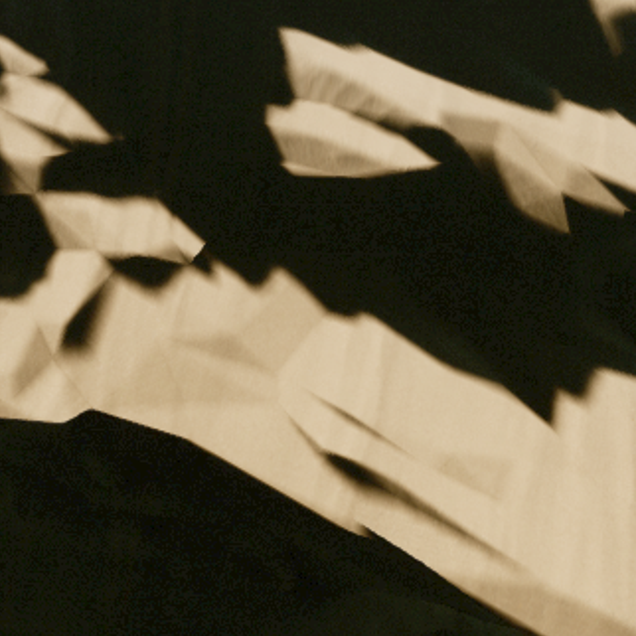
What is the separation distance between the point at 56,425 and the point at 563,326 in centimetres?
661

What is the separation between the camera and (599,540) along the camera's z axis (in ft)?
23.4

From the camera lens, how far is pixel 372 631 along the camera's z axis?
11.3 meters

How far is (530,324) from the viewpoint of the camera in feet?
26.6

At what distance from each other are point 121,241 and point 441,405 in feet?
14.6

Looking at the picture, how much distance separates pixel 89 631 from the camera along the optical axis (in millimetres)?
10604

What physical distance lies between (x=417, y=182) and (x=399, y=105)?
92 cm

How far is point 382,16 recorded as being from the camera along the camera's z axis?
7789 mm

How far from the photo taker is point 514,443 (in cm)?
754

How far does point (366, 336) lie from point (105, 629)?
674cm

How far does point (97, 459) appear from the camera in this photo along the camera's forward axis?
27.4 ft

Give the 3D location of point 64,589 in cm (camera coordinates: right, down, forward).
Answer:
(-407, 434, 1073)

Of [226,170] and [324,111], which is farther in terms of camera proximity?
[226,170]

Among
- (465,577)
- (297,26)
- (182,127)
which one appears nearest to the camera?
(465,577)

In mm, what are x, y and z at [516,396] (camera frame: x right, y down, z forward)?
(2467, 942, 7776)

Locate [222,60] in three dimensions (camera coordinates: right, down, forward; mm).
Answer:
(-1228, -3358, 8055)

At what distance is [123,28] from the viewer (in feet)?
26.7

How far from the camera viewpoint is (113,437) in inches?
320

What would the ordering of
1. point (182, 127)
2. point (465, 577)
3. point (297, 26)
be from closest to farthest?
1. point (465, 577)
2. point (297, 26)
3. point (182, 127)

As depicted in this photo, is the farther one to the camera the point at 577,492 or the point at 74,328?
the point at 74,328

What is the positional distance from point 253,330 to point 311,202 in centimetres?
178

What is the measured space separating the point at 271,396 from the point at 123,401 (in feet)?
5.75

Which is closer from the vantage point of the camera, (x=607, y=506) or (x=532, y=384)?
(x=607, y=506)
